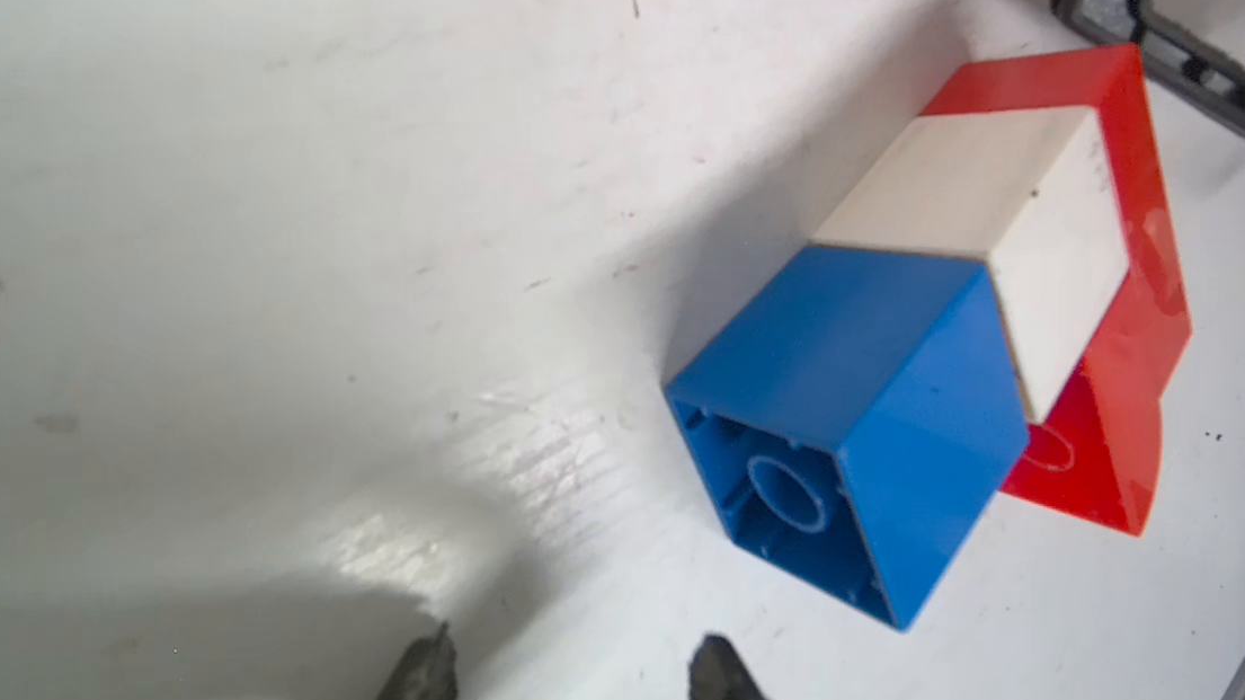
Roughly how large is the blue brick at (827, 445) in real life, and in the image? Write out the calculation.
Physical size ≈ 5.0 cm
Edges: (757, 553), (950, 260)
Apparent size = √((950 - 757)² + (553 - 260)²) = 351 px
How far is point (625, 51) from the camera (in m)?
0.104
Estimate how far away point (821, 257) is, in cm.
12.4
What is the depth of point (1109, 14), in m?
0.154
